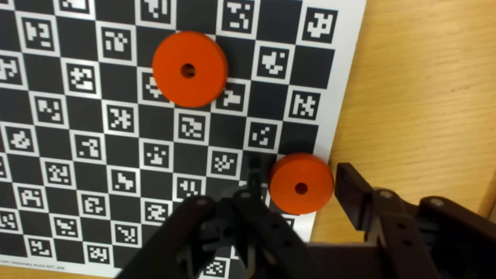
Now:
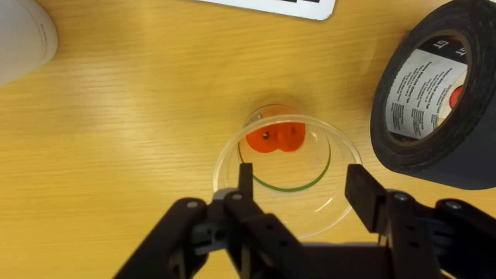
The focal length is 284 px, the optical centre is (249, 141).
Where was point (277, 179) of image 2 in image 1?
out of view
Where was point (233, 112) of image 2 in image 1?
out of view
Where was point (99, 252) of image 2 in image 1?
out of view
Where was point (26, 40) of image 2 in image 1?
out of view
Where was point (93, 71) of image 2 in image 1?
out of view
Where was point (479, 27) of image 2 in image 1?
out of view
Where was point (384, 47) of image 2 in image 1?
out of view
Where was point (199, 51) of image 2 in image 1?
out of view
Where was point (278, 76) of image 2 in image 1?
out of view
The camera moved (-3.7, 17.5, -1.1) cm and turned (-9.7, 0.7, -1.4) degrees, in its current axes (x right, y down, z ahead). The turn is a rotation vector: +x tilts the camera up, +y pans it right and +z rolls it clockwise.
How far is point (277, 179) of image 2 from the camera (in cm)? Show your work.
Same point in image 1: out of view, so can't triangulate
Depth by eye ~ 31.0 cm
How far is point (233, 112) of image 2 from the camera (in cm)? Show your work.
Same point in image 1: out of view, so can't triangulate
Depth by eye ~ 27.6 cm
